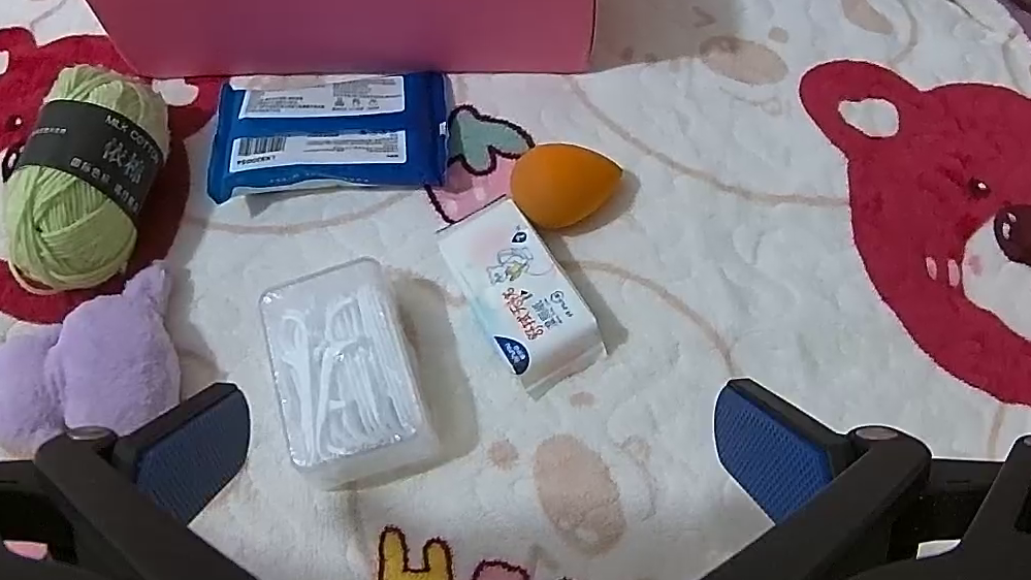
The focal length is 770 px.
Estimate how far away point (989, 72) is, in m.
0.39
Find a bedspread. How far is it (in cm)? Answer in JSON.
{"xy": [872, 207], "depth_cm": 35.2}
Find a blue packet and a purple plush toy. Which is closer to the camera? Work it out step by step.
Blue packet: pixel (361, 129), depth ≈ 39.0 cm
Purple plush toy: pixel (109, 366), depth ≈ 30.6 cm
Comparison: 30.6 < 39.0
Closer: purple plush toy
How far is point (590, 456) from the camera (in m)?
0.30
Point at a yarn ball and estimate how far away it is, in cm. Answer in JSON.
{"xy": [69, 235], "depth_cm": 33.0}
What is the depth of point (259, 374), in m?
0.34
